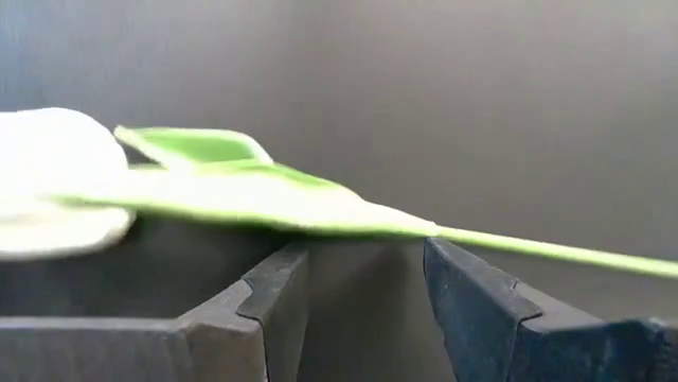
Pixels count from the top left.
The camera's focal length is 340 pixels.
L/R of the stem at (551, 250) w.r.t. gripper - right
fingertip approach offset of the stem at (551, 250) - 1.1 in
